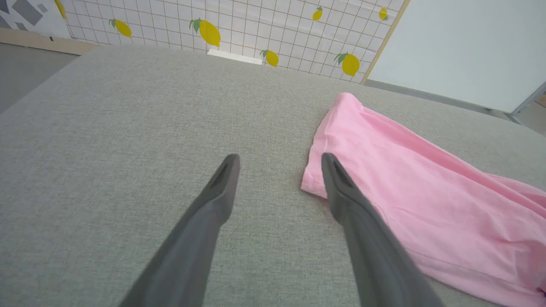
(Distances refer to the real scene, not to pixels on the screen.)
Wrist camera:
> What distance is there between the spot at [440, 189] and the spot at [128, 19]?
1033 mm.
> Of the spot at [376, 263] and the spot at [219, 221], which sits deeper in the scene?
The spot at [219, 221].
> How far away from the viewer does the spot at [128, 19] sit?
754 mm.
